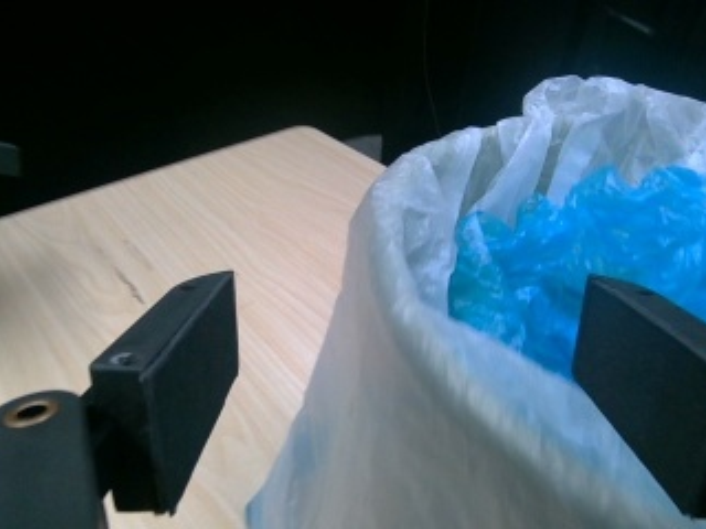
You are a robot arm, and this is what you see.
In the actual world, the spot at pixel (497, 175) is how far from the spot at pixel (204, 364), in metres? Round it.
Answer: Around 0.18 m
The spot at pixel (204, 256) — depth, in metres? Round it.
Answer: Around 0.46 m
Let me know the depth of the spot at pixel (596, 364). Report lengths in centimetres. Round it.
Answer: Around 9 cm
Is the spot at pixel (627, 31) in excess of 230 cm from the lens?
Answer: No
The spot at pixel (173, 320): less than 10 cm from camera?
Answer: Yes
